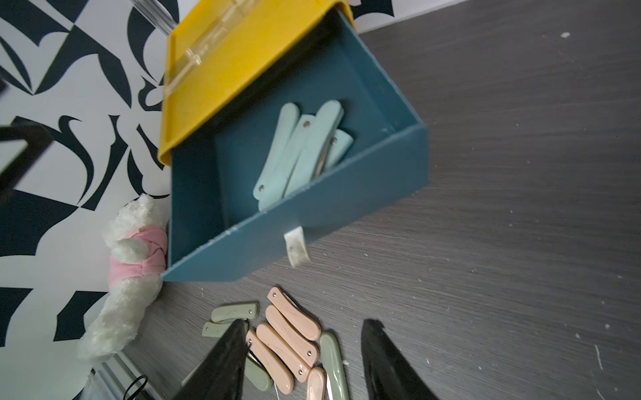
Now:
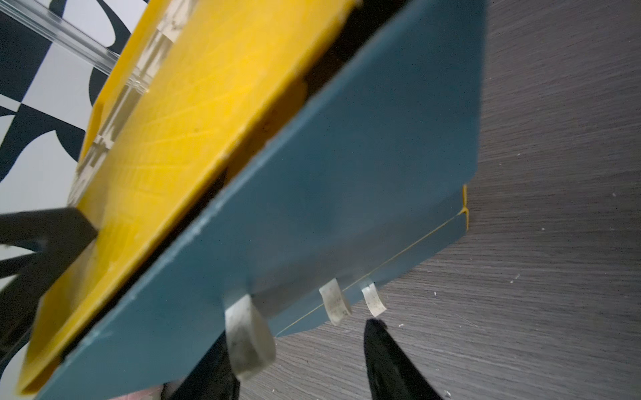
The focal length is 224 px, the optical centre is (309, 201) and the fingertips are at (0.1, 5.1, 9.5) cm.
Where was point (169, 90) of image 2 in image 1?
[247, 30]
